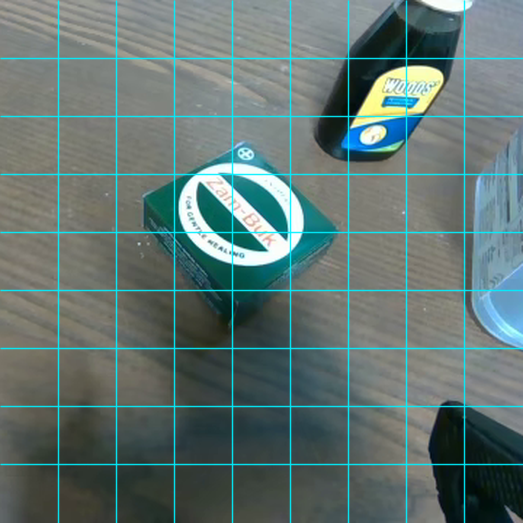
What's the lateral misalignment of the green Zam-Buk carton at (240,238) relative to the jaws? right by 0.02 m
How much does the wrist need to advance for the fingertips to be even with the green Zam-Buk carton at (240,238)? about 0.12 m
